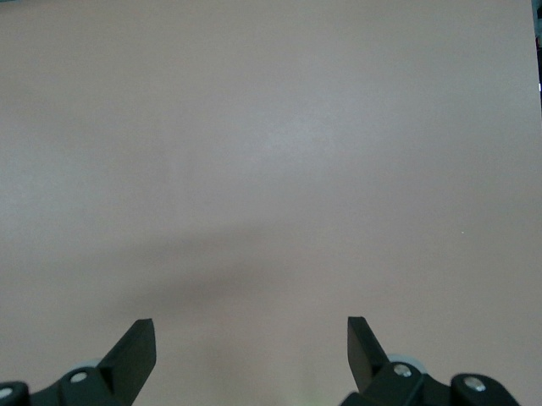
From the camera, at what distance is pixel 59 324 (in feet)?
2.175

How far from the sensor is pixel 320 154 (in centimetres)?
65.0

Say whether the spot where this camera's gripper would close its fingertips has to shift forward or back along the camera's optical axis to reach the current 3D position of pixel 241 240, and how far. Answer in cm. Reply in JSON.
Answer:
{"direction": "forward", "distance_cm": 49.7}

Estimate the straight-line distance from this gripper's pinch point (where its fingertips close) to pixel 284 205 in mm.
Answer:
498

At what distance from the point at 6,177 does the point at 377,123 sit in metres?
0.736

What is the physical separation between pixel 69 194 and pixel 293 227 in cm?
44.8

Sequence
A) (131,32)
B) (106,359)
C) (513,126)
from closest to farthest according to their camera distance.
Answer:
(106,359) → (131,32) → (513,126)

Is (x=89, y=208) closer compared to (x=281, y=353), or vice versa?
(x=89, y=208)

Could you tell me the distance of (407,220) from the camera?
0.668 metres

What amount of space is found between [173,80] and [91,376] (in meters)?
0.615

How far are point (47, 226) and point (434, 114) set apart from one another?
802 millimetres

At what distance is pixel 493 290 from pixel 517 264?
0.075 metres

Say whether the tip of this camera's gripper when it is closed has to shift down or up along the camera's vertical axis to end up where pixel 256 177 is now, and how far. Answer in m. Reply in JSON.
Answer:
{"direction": "up", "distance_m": 0.114}

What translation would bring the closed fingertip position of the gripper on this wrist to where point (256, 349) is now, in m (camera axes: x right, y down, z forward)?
(-0.025, 0.245, 0.519)

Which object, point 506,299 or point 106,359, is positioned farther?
point 506,299

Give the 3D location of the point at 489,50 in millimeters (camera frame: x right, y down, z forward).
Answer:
(427, -305, 642)

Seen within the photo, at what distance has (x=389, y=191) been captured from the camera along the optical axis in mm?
661

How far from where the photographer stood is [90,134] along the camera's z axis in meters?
0.632

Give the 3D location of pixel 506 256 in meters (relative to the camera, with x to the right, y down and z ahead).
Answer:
(0.489, 0.110, 0.682)

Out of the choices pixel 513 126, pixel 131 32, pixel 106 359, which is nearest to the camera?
pixel 106 359

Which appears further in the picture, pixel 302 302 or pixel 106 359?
pixel 302 302

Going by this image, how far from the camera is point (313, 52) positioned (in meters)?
0.632

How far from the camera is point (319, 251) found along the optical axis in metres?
0.668

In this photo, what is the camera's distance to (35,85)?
2.036ft

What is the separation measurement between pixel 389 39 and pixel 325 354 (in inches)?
25.72

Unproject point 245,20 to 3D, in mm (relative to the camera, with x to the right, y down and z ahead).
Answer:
(-53, -351, 622)

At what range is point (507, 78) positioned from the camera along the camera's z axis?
648 millimetres
